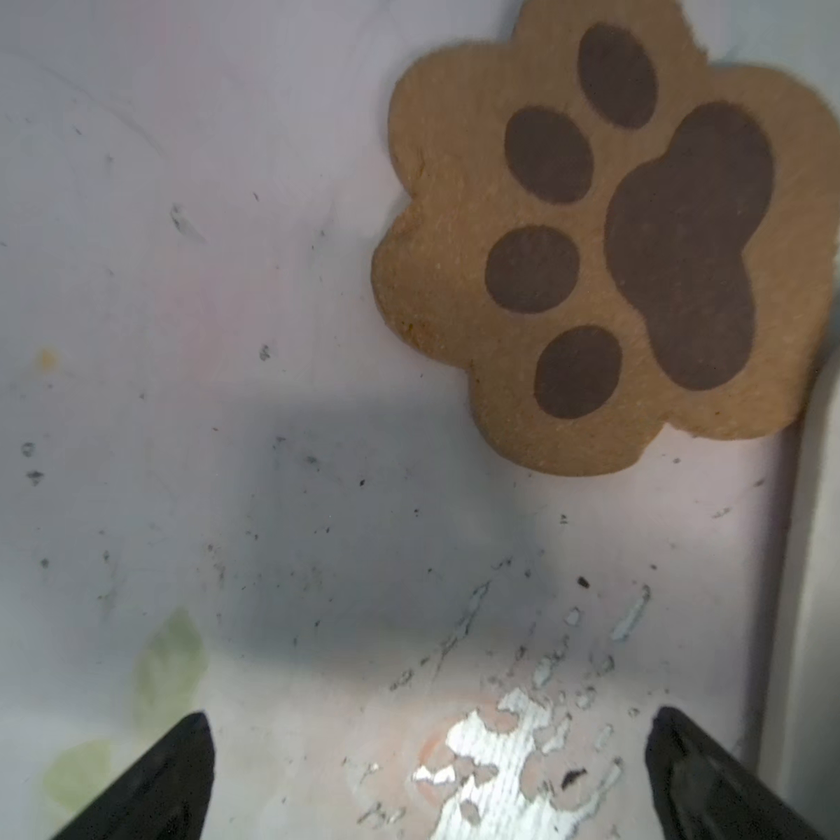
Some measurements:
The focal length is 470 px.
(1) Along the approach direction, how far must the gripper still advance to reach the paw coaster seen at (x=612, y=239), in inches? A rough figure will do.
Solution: 3 inches
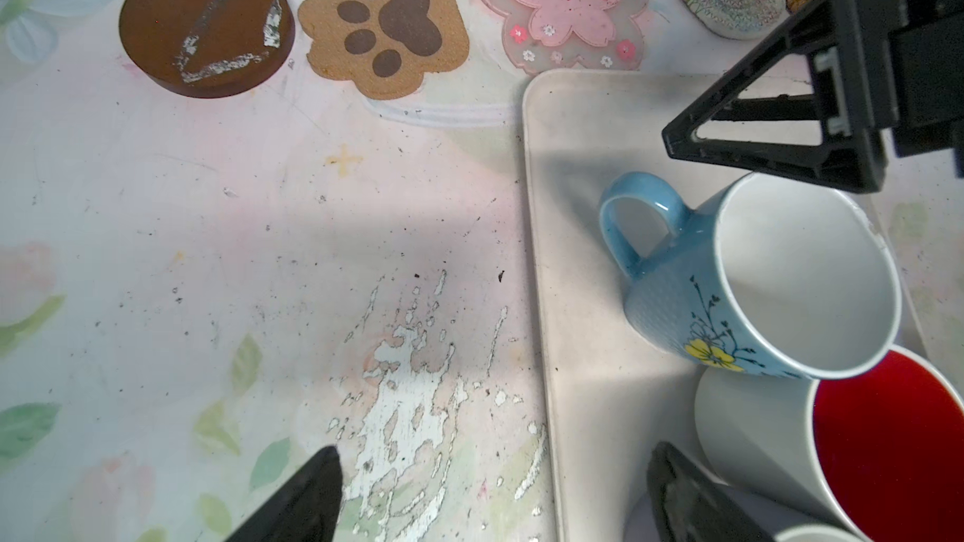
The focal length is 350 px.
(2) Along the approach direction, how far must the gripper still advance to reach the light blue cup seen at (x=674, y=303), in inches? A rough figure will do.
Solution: 3 inches
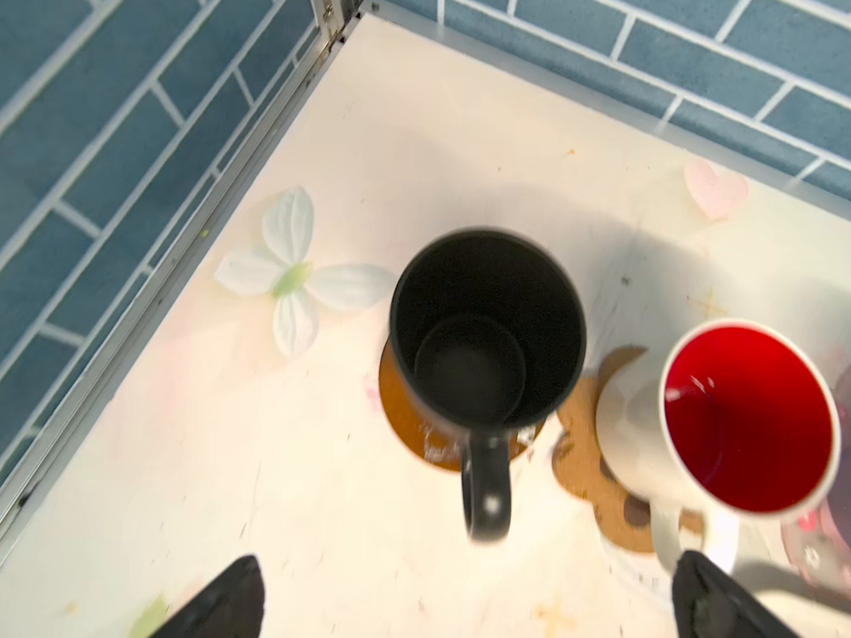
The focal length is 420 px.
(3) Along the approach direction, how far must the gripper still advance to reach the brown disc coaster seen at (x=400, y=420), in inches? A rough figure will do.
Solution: 6 inches
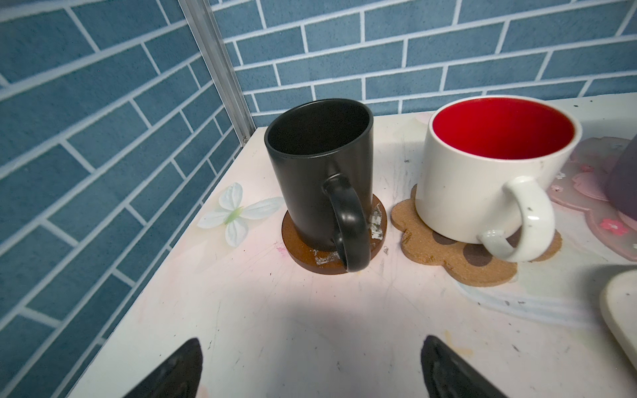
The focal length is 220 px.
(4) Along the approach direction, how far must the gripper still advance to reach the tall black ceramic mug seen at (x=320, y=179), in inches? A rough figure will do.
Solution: 3 inches
